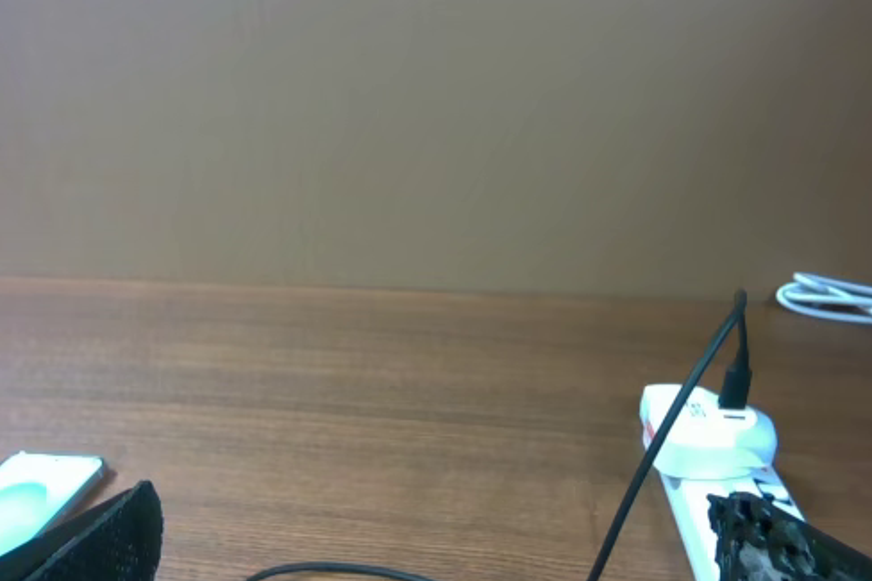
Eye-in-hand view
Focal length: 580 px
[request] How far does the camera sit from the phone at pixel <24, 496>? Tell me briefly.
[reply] Approximately 34.4 cm.
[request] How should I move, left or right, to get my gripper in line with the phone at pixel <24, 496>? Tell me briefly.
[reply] Should be left.
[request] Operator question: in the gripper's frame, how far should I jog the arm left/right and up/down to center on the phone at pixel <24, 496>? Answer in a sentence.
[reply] Shift 25.1 cm to the left and 17.5 cm down.
